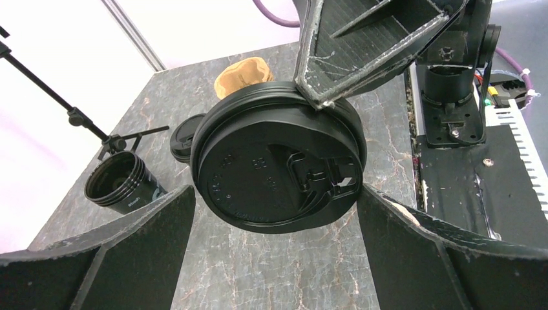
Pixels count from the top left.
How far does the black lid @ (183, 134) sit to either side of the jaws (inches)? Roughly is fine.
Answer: left: 6 inches
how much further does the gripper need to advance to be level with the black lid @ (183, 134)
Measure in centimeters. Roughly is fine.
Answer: 22 centimeters
